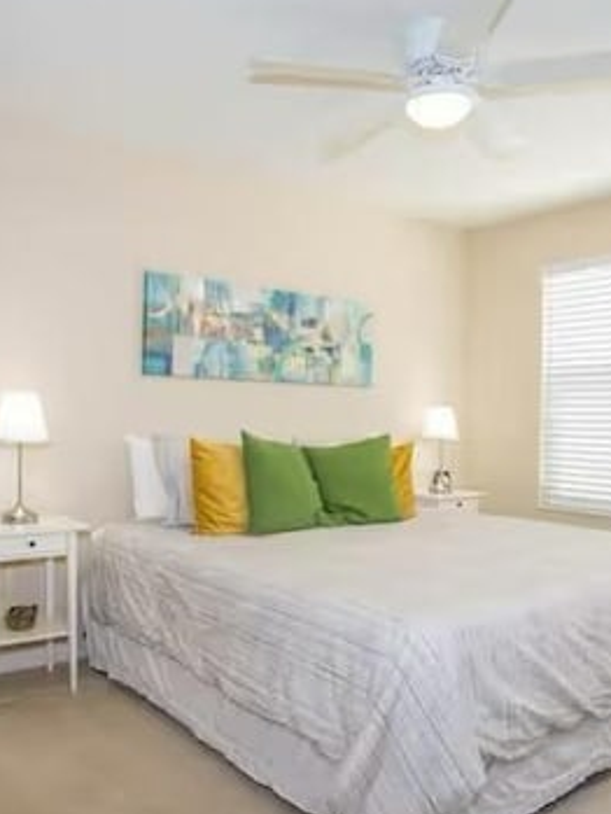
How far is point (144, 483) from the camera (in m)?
3.633
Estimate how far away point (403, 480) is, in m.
3.918
